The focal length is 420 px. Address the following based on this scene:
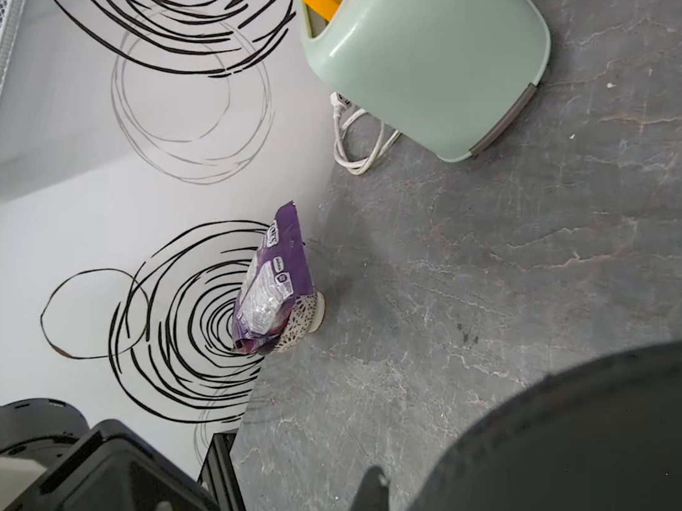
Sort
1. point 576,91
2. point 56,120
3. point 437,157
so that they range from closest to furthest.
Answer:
point 576,91
point 437,157
point 56,120

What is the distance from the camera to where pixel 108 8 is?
59.9cm

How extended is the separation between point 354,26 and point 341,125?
0.379m

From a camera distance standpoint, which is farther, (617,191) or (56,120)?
(56,120)

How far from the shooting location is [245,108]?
0.672m

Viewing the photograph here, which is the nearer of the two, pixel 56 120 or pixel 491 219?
pixel 491 219

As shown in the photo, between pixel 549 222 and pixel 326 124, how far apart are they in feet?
1.524

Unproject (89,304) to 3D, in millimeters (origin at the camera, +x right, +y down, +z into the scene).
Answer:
(-345, 64, 680)

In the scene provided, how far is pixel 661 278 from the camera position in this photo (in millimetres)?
245

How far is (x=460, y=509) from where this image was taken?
4.21 inches

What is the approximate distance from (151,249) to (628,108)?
0.636 meters

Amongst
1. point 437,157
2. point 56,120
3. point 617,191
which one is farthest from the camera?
point 56,120

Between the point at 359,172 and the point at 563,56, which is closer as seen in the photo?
the point at 563,56

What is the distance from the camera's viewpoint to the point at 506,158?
390mm

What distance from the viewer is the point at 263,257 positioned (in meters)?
0.603

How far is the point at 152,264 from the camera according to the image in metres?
0.690

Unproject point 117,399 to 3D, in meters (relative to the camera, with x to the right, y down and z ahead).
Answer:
(-0.327, 0.203, 0.720)

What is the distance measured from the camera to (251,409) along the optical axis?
2.269 ft

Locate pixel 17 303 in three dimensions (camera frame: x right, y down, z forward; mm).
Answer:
(-416, 58, 655)

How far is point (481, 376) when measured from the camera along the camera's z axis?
1.130 ft

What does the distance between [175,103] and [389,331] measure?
1.420 ft

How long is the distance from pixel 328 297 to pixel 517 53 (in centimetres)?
38.8

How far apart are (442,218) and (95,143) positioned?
1.570ft
